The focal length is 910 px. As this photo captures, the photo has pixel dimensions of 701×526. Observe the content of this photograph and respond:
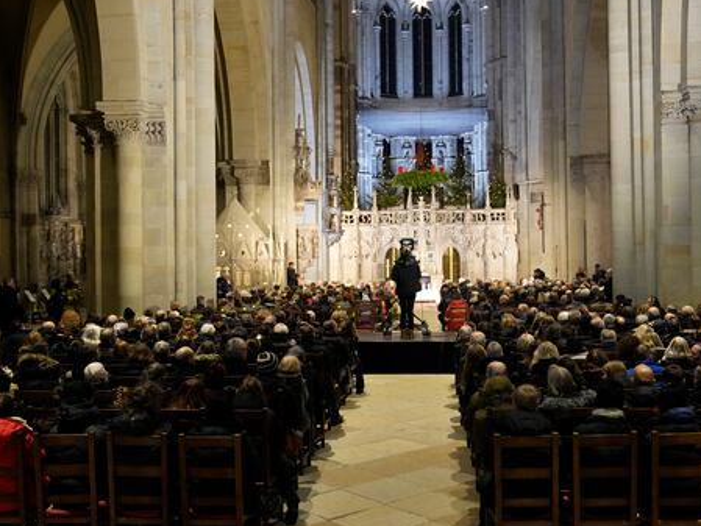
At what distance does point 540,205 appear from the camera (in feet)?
106

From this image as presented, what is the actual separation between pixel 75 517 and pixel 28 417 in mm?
1707

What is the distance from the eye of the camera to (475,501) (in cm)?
786

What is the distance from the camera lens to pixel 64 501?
5942 millimetres

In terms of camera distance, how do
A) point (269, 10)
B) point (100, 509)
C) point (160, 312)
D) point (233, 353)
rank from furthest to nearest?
point (269, 10) > point (160, 312) > point (233, 353) > point (100, 509)

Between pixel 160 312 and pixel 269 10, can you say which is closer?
pixel 160 312

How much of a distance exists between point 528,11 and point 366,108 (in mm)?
22060

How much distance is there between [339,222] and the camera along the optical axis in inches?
1484

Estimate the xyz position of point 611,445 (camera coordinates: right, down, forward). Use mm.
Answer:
(1612, 1130, 5553)

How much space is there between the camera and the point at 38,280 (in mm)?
29648

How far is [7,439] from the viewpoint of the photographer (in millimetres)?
5800

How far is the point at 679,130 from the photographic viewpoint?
1558 centimetres

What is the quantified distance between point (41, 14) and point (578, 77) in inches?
657

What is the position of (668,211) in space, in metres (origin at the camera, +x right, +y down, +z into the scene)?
(5.69, -0.92, 15.93)

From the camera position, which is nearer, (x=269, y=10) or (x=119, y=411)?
(x=119, y=411)

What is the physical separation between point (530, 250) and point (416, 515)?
27559 mm

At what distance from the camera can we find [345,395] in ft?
44.4

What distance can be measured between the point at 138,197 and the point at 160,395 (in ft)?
36.5

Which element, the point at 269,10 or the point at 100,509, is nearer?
the point at 100,509

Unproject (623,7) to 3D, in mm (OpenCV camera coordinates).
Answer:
(5528, -5183, 17994)

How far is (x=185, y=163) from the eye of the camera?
59.1ft

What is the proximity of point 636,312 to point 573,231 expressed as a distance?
13.2 meters

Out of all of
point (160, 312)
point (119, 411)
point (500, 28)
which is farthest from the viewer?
point (500, 28)
